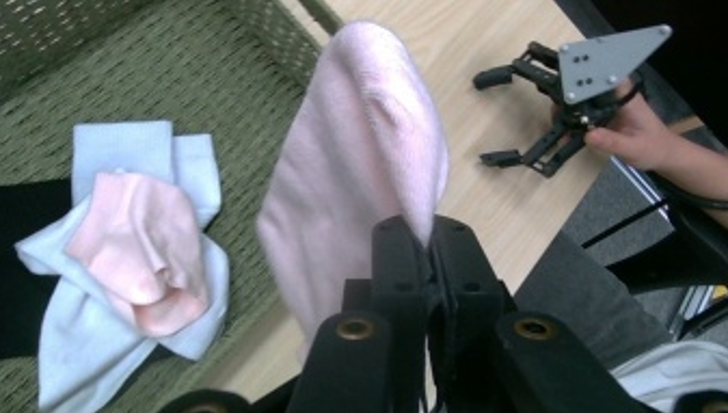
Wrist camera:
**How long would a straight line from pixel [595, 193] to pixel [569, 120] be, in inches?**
43 inches

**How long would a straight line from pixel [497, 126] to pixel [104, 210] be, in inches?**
15 inches

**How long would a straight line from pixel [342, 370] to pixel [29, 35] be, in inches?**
15 inches

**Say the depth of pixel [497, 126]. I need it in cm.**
51 centimetres

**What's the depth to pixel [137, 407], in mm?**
339 millimetres

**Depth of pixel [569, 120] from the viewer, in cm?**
44 centimetres

